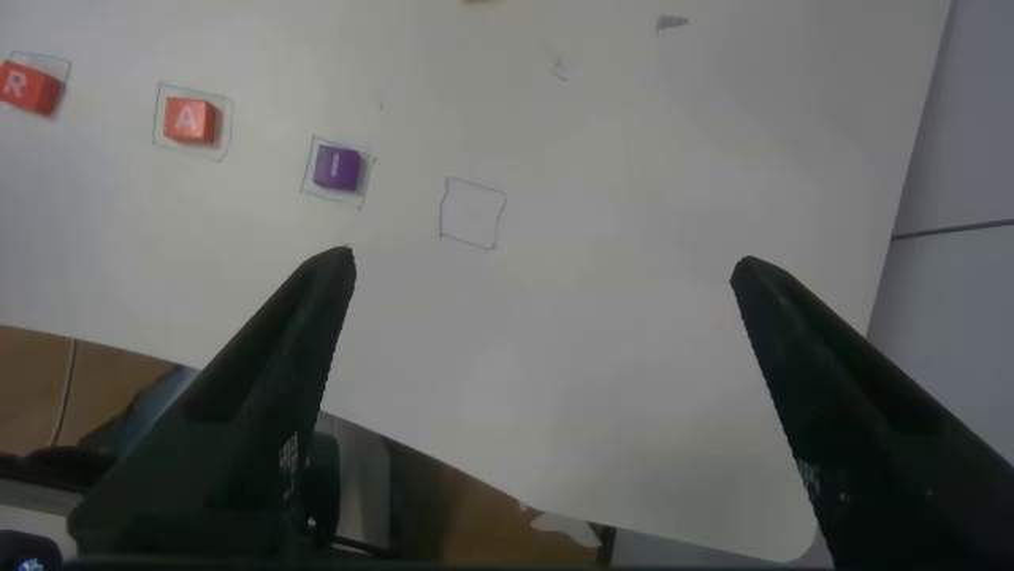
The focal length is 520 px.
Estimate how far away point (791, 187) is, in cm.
44.4
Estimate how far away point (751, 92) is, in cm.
44.0
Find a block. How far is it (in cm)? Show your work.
Location: (187, 127)
Edge pixels: (188, 142), (191, 99)
Apparent size = √((191 − 188)² + (142 − 99)²) = 43 px
Actual size ≈ 3.2 cm
Depth = focal length × actual size / apparent size = 520 × 3.2 / 43 = 38.7 cm
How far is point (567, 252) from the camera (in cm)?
42.7
